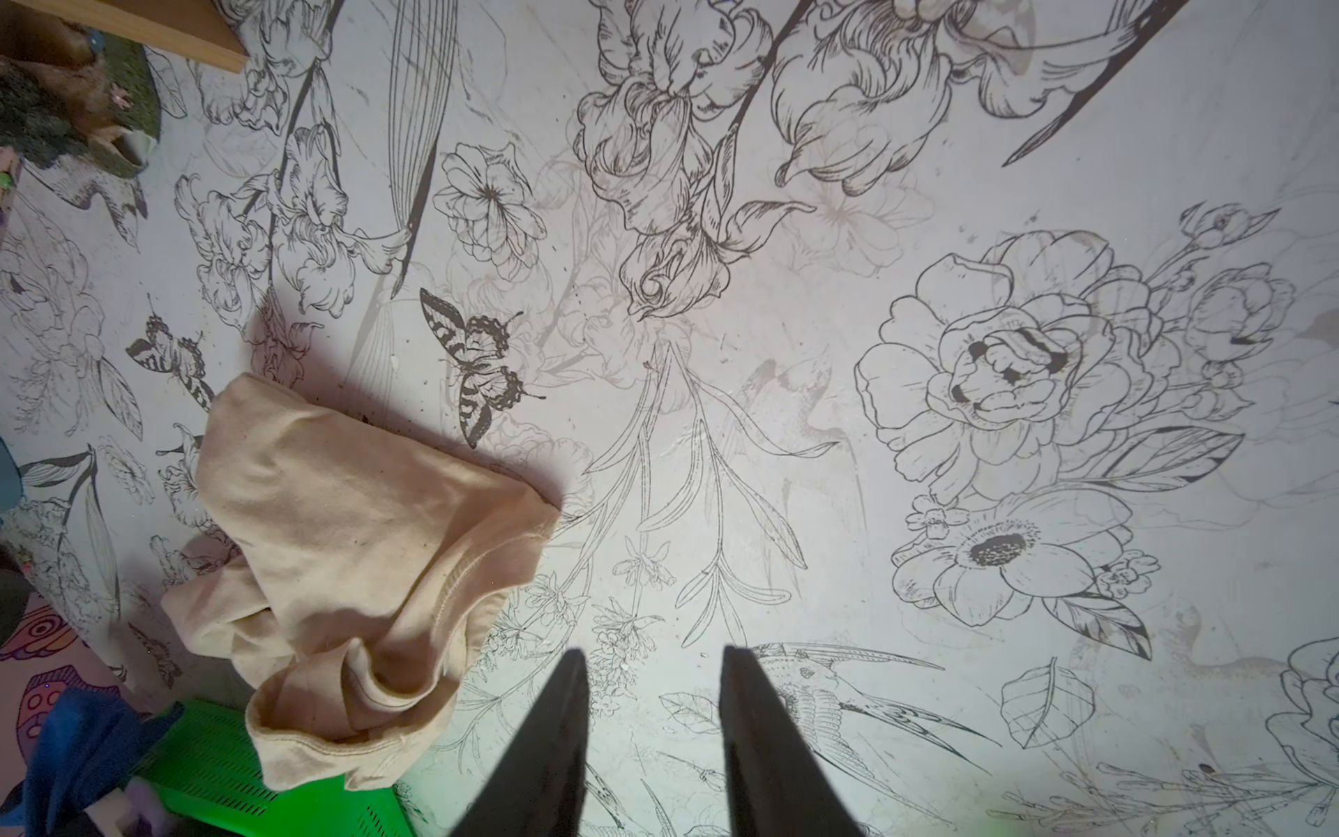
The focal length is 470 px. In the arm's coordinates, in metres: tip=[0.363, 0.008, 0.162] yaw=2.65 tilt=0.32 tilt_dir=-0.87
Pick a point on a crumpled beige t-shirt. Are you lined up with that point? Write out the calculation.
Crumpled beige t-shirt: pixel (347, 552)
Spot straight below the gripper: (754, 414)
Error right in the picture ≈ -0.218 m
Error up in the picture ≈ -0.084 m
Picture right, in the arm's axes = (cos(yaw), sin(yaw)) = (cos(2.65), sin(2.65)) = (-0.882, 0.472)
Picture up, in the arm's axes = (-sin(yaw), cos(yaw)) = (-0.472, -0.882)
Move = error right * picture right + error up * picture up = -0.218 * (-0.882, 0.472) + (-0.084) * (-0.472, -0.882) = (0.232, -0.029) m
New position = tip + move = (0.363, 0.008) + (0.232, -0.029) = (0.595, -0.021) m
Distance to move = sqrt(0.232^2 + (-0.029)^2) = 0.234 m
Lined up (within 0.02 m)? 0.234 >= 0.02, so no
